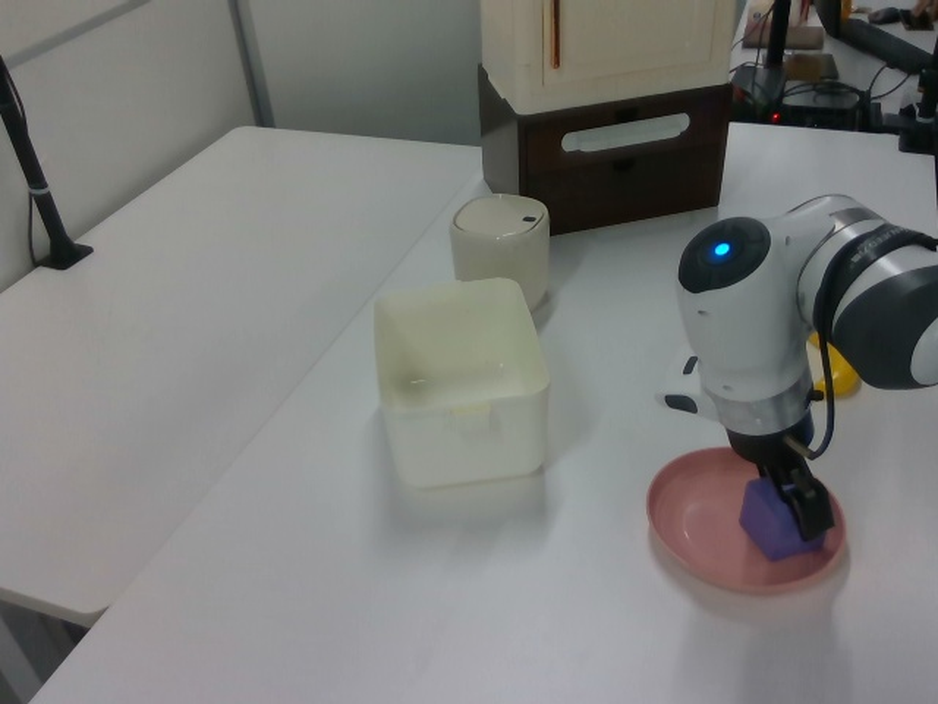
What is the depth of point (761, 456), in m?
0.79
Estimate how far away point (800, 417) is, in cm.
74.9
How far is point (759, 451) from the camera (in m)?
0.78
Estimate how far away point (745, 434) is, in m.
0.78
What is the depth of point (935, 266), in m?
0.62
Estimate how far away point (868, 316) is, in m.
0.63
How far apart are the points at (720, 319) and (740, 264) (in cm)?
4.3
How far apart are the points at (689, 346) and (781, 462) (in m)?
0.13
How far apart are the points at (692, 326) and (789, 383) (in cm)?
9.8
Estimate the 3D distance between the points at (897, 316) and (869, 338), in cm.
2.3
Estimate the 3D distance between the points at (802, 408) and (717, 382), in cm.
7.8
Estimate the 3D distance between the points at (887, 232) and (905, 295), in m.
0.07
